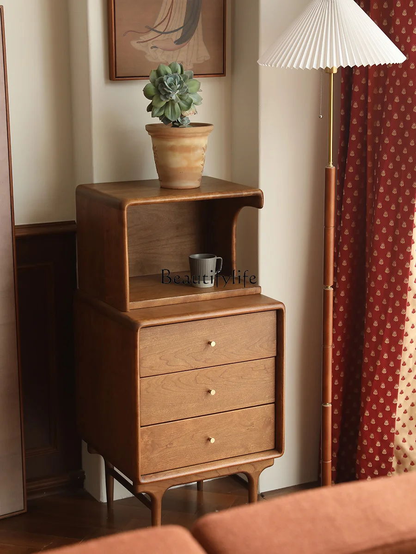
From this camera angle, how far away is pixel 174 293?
2338 mm

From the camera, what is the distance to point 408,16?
237 cm

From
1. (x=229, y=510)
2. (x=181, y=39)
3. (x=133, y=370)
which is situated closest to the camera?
(x=229, y=510)

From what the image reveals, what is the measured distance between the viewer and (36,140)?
102 inches

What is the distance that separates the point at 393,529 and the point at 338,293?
60.7 inches

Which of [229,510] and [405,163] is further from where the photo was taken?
[405,163]

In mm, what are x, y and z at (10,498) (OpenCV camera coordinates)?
(-698, 784, 2592)

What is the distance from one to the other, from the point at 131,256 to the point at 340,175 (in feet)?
2.73

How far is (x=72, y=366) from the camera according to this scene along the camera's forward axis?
279 cm

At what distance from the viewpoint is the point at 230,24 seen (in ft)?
8.72

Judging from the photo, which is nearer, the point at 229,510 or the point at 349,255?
the point at 229,510

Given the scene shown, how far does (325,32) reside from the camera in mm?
2158

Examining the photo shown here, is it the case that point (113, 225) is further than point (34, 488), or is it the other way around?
point (34, 488)

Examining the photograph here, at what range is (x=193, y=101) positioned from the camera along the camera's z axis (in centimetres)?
229

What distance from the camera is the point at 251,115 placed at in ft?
8.55

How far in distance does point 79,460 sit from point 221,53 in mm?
1634

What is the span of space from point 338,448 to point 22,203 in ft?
4.95

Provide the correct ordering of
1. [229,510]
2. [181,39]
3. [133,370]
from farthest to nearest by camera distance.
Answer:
1. [181,39]
2. [133,370]
3. [229,510]

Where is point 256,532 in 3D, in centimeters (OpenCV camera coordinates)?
(8, 43, 124)

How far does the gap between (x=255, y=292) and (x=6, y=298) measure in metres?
0.84

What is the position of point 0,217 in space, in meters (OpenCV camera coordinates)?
(-0.69, -0.20, 2.44)

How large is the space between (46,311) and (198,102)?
3.20ft

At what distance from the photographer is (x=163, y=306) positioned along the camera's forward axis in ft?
7.45
